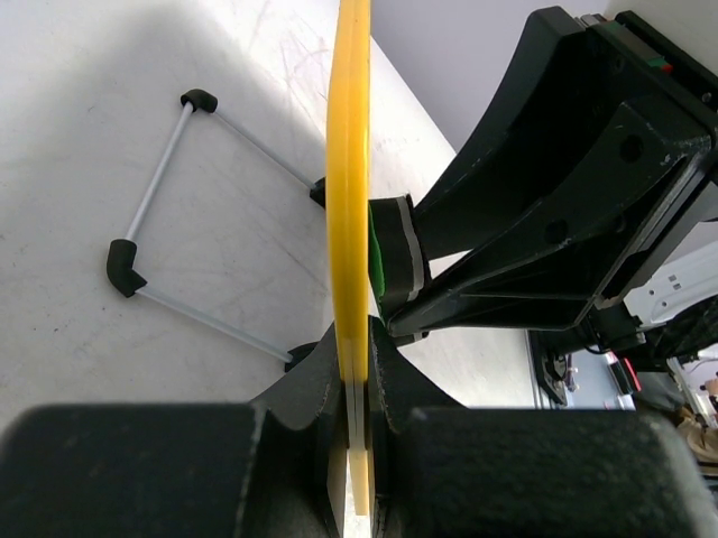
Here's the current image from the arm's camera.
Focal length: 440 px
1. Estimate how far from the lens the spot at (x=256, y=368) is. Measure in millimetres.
~230 millimetres
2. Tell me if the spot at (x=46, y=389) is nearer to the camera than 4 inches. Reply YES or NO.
NO
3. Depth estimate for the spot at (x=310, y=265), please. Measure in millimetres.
~303 millimetres
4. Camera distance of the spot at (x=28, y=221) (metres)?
~0.173 metres
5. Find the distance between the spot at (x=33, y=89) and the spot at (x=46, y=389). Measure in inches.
~5.4 inches
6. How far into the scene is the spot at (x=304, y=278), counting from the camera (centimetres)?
~29.3 centimetres
